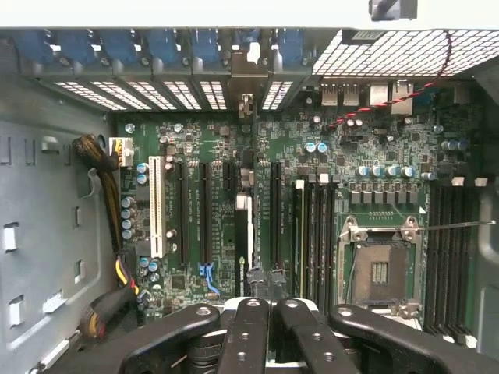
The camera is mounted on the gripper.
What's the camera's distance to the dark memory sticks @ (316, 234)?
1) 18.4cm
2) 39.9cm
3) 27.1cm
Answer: 3
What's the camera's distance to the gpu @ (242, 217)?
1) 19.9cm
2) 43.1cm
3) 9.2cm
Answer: 1
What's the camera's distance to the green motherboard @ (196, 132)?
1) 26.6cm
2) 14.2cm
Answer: 1
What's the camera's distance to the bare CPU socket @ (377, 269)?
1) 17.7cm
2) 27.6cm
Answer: 2
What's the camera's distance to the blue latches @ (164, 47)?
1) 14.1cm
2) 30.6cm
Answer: 1
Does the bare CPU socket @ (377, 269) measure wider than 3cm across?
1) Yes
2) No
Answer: 1
